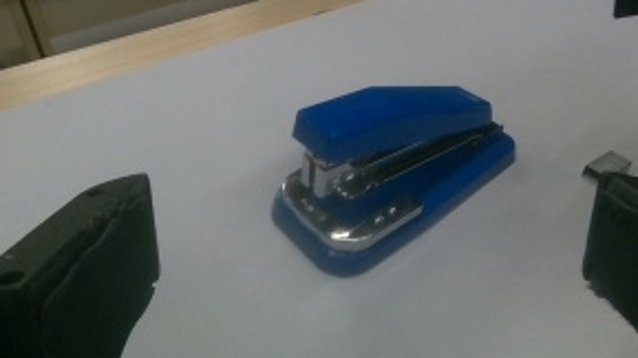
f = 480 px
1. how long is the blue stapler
It's 11.6 cm long.
